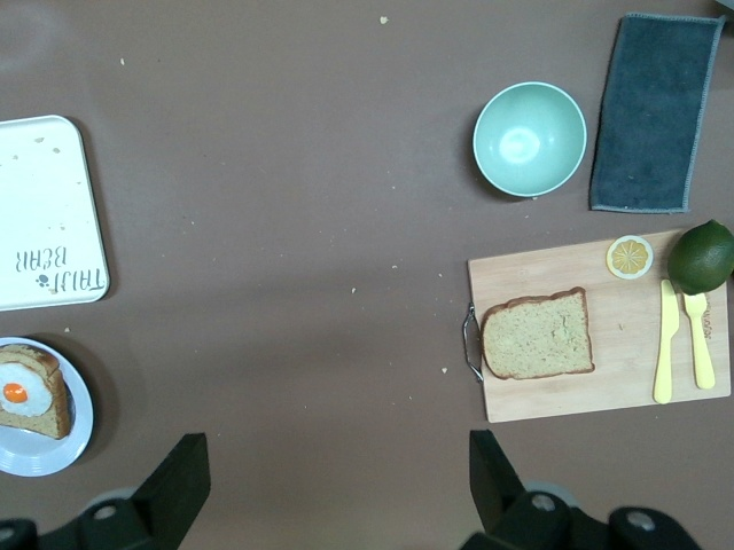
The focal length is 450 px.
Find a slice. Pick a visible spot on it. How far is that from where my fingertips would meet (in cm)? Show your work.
Where the fingertips would meet: pixel (340, 438), depth ≈ 16.4 cm
Slice: pixel (533, 335), depth ≈ 60.6 cm
Ahead = object depth - fingertip depth = 60.6 - 16.4 = 44.2 cm
Right of the fingertips ≈ 23.6 cm
Down from the fingertips ≈ 2.0 cm
Distance = √(ahead² + right² + down²) = √(44.2² + 23.6² + 2.0²) = 50.1 cm
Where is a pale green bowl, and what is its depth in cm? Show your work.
Pixel: (531, 126)
Edge pixels: (489, 180), (571, 98)
Size in the image = √((571 - 489)² + (180 - 98)²) = 116 px
Physical size ≈ 13.4 cm
Distance from the camera = focal length × physical size / size in the image = 450 × 13.4 / 116 = 52.0 cm
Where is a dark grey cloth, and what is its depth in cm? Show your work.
Pixel: (654, 103)
Edge pixels: (602, 101), (701, 121)
Size in the image = √((701 - 602)² + (121 - 101)²) = 101 px
Physical size ≈ 12.7 cm
Distance from the camera = focal length × physical size / size in the image = 450 × 12.7 / 101 = 56.6 cm
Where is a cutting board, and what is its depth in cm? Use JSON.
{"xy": [623, 306], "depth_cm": 59.1}
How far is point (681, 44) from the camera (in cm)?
54.6
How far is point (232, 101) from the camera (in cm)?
60.0
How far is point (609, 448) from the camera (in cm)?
63.4
